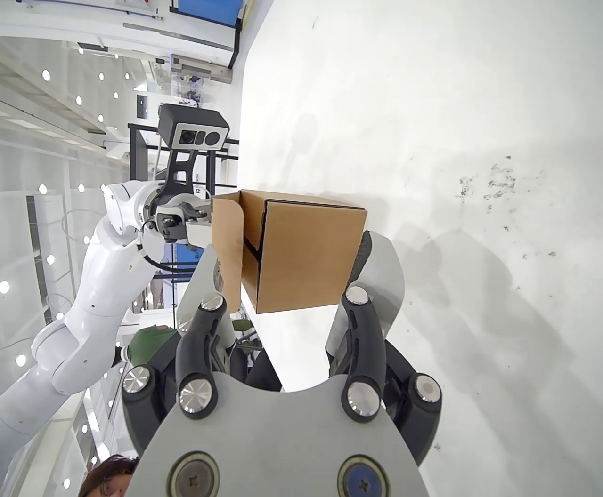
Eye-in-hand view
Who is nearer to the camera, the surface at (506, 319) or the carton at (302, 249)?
The surface at (506, 319).
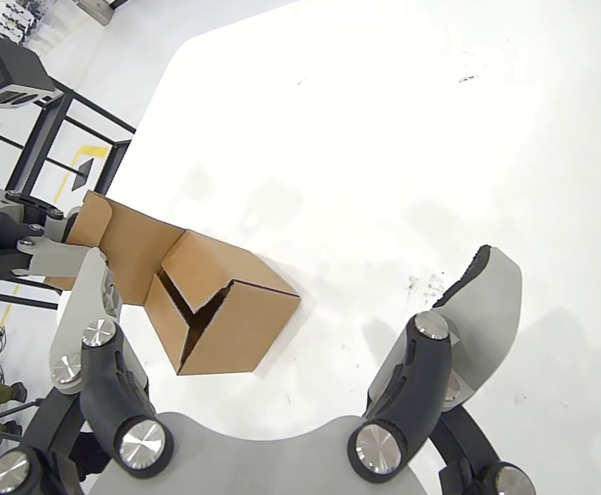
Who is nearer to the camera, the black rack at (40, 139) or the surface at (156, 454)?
The surface at (156, 454).
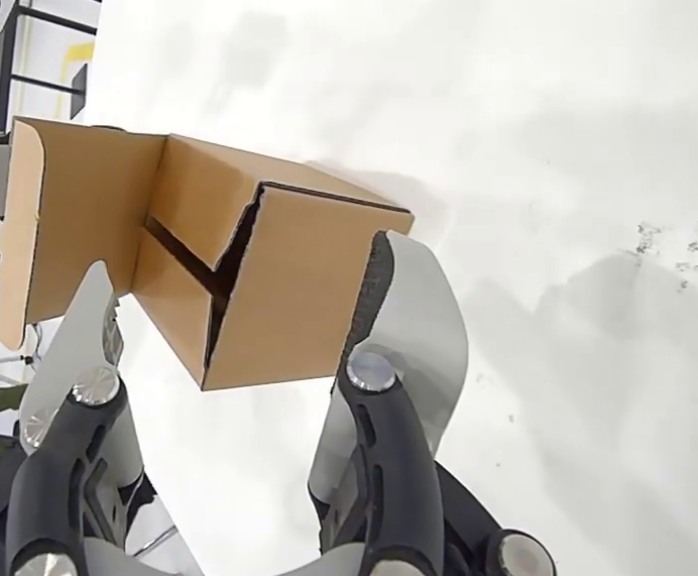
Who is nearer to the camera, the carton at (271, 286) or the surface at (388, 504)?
The surface at (388, 504).
